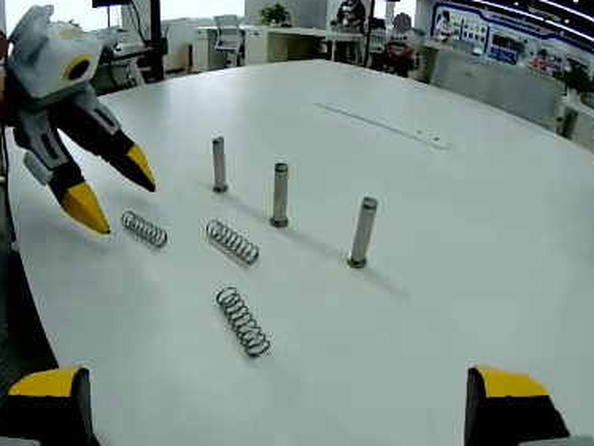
> Depth-wise, how much farther is the spot at pixel 374,35 than the spot at pixel 512,99 (millimeters)? Answer in a sentence.
Subtracting the depth of the spot at pixel 512,99 from that of the spot at pixel 374,35 gives 2789 millimeters.
> Estimate depth: the spot at pixel 494,161. Measure in millimeters. Answer in a sentence.
The estimated depth of the spot at pixel 494,161 from the camera is 500 millimeters.
> At what distance from the camera does the spot at pixel 528,361 appear (millimeters)? Answer in a sentence.
The spot at pixel 528,361 has a depth from the camera of 187 millimeters.
> I need to know: is the spot at pixel 100,413 nearer the camera than the spot at pixel 202,127 is? Reply YES or NO.
YES
> What's the depth of the spot at pixel 380,181 in this frame (millimeters)? Answer in a sentence.
The picture puts the spot at pixel 380,181 at a depth of 392 millimeters.
> how far away is the spot at pixel 100,413 from the spot at pixel 380,181
Measure in millimeters. Answer in a sentence.
The spot at pixel 380,181 and the spot at pixel 100,413 sit about 361 millimeters from each other.
> In three-dimensional space, how far apart are the spot at pixel 512,99 and the spot at pixel 528,361 (millimeters)? Answer in a sentence.
Taking depth into account, the spot at pixel 512,99 and the spot at pixel 528,361 are 988 millimeters apart.
